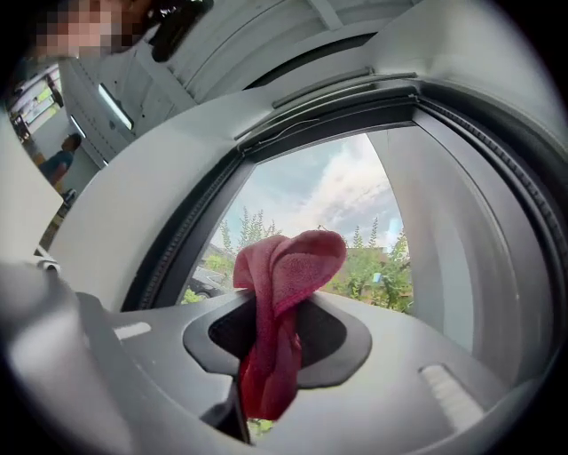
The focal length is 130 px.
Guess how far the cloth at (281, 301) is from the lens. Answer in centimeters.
The cloth at (281, 301) is at a depth of 8.5 centimeters.

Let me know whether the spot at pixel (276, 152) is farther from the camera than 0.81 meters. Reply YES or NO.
NO

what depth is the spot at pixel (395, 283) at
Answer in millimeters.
The estimated depth of the spot at pixel (395, 283) from the camera is 1412 millimeters.

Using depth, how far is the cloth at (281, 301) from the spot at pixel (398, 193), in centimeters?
The 3D distance between the cloth at (281, 301) and the spot at pixel (398, 193) comes to 122.0 centimeters.

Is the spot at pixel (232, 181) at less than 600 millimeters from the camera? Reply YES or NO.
YES

